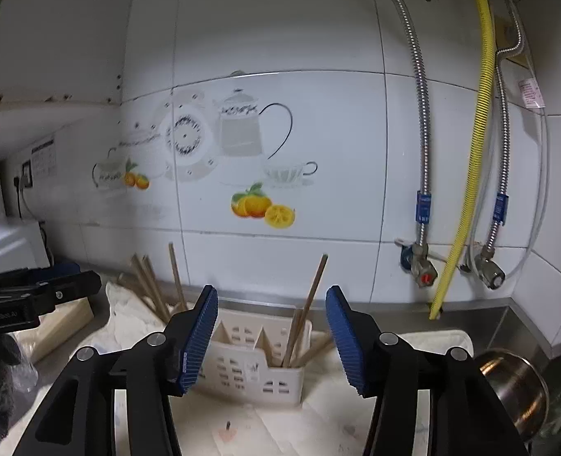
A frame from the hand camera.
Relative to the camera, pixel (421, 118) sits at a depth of 26.3 cm.
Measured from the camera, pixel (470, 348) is 33.3 cm away.
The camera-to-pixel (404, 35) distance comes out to 25.9 cm.
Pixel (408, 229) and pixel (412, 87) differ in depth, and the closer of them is pixel (412, 87).
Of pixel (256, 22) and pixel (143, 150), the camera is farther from pixel (143, 150).
